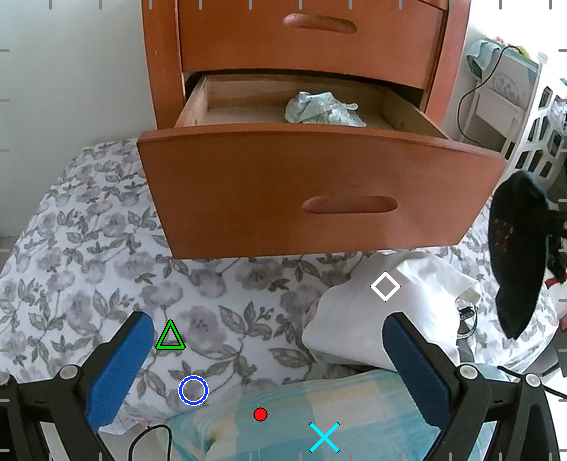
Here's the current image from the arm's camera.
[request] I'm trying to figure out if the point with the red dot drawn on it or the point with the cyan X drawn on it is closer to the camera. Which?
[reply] The point with the cyan X drawn on it
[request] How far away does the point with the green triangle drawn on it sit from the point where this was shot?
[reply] 337 mm
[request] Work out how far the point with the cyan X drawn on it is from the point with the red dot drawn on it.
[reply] 62 mm
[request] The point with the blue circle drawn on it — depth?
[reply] 287 mm
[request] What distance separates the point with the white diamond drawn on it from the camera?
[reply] 299 mm
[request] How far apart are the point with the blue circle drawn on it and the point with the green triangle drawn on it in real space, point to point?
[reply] 89 mm
